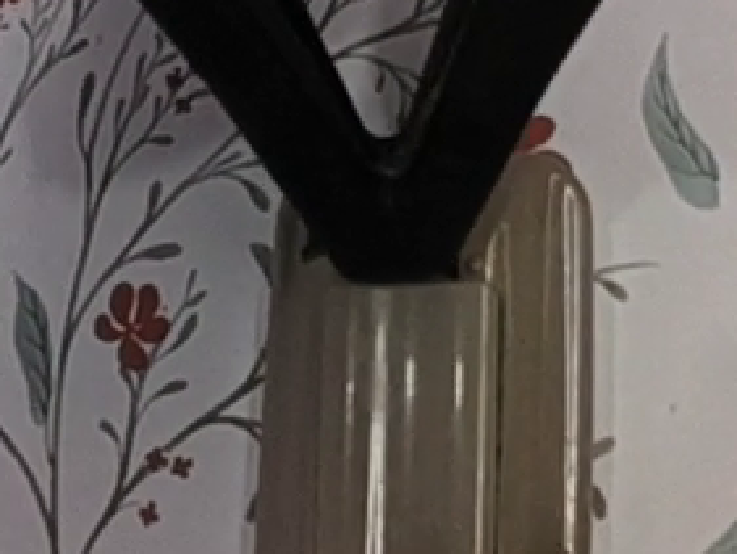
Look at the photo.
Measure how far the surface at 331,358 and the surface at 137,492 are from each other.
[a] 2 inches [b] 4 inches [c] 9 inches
a
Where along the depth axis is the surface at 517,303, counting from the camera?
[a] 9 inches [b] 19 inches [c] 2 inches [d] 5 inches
d
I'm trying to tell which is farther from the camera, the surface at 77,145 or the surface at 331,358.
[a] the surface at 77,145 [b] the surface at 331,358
a
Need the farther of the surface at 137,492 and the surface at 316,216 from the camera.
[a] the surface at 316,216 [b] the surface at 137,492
b
